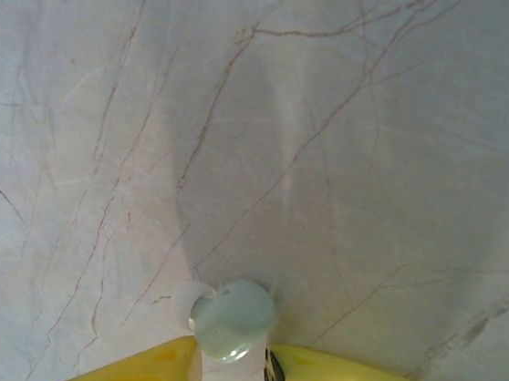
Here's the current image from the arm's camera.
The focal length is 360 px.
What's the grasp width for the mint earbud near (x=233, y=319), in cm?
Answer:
2.1 cm
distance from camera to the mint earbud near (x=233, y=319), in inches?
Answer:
3.3 in
